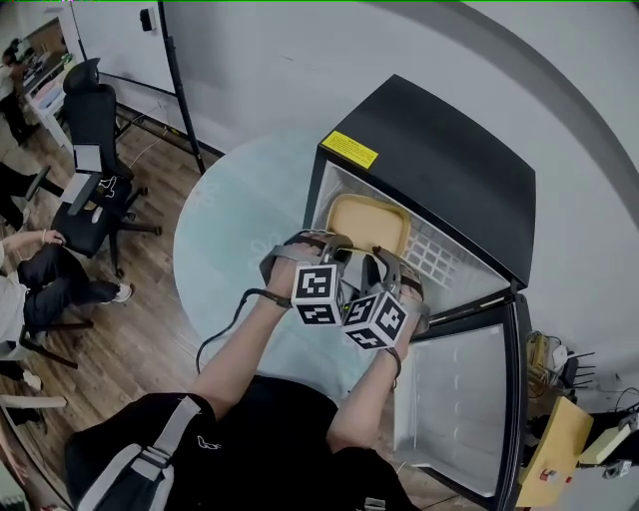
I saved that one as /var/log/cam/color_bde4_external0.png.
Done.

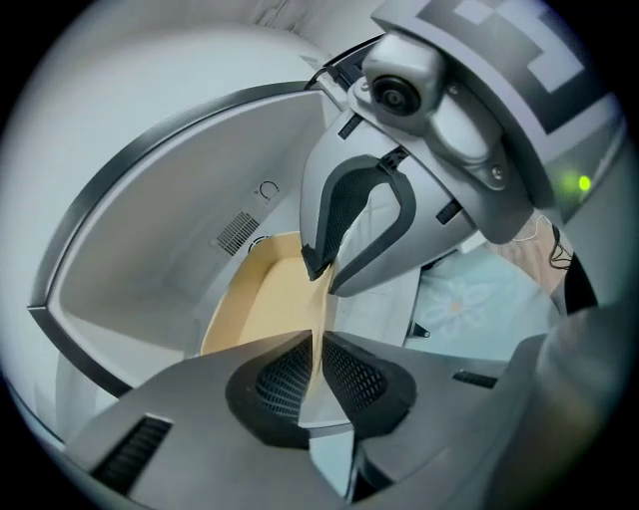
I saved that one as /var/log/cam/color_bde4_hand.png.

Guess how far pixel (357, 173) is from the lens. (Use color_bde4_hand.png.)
about 9.3cm
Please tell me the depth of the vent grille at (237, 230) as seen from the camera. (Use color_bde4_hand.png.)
about 27.4cm
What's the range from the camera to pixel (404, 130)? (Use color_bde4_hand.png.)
about 6.0cm
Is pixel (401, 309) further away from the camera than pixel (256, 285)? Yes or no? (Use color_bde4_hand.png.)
yes
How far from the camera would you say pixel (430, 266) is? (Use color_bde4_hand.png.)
about 34.3cm
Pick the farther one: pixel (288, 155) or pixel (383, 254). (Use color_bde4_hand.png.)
pixel (288, 155)
